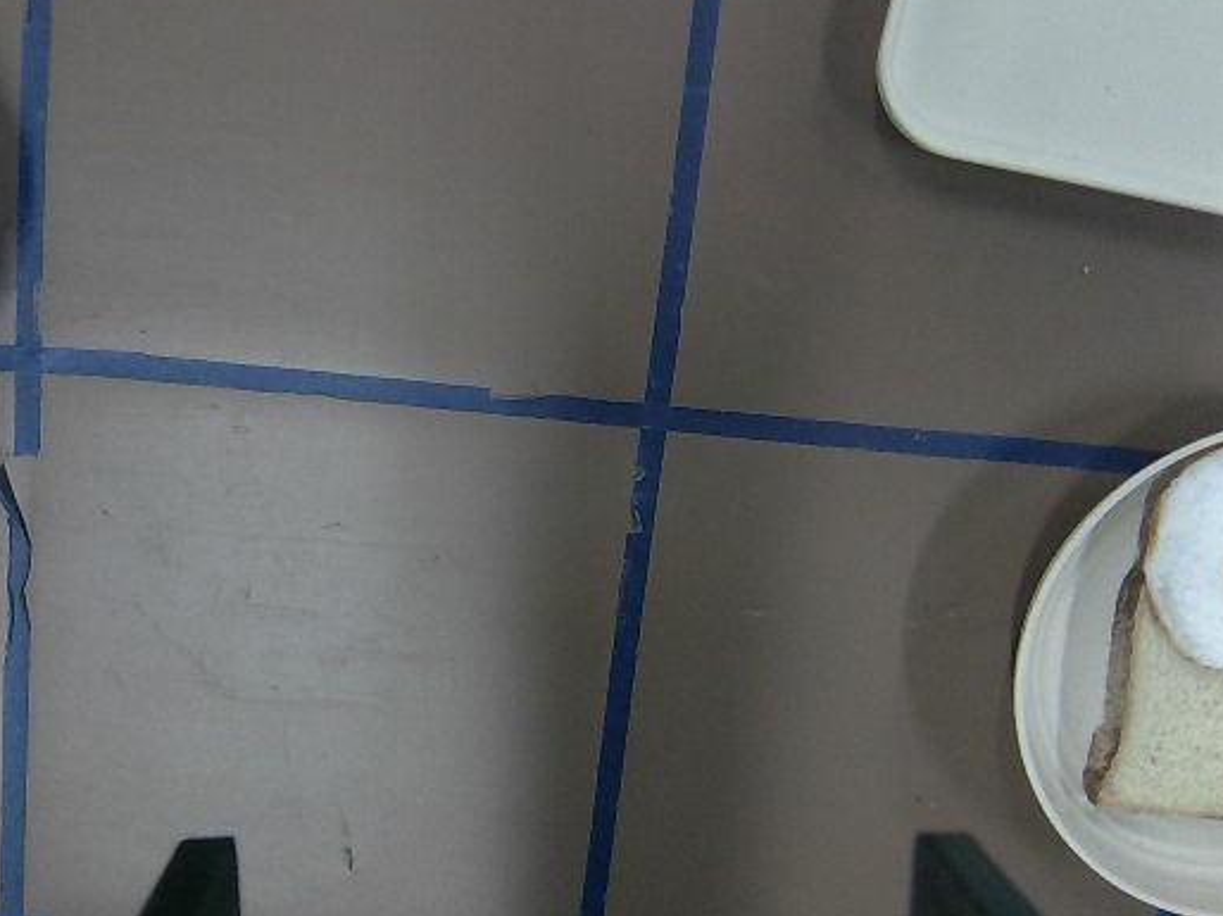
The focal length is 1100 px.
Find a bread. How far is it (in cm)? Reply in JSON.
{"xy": [1164, 743], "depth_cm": 42.5}
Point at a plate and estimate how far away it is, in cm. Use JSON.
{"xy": [1174, 862], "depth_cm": 44.0}
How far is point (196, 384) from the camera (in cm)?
42.0
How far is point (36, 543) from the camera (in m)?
0.430
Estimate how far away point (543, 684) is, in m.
0.440
